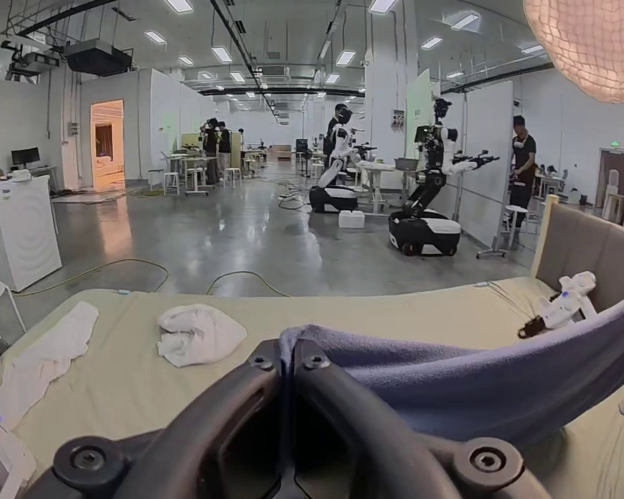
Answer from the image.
Prompt: Pixel (43, 275) further away than pixel (423, 145)? Answer yes or no.
Response: no

Prompt: Say the depth of pixel (243, 210). Give it in centimeters. A rough figure will do. Reply in plain English.
Response: 421 centimetres, roughly.

Prompt: Estimate the extra distance from the camera to pixel (184, 41) compared with pixel (305, 313). Give it in centimeters. A rough figure will do. Reply in plain English.
Response: Just about 448 centimetres.

Prompt: What's the range from the camera to pixel (252, 166)? Give it in centimeters. A rough figure will do. Reply in plain English.
Response: 634 centimetres.

Prompt: Let me know the depth of pixel (496, 73). Give it in centimeters. A rough figure will do. Reply in plain English.
Response: That's 614 centimetres.

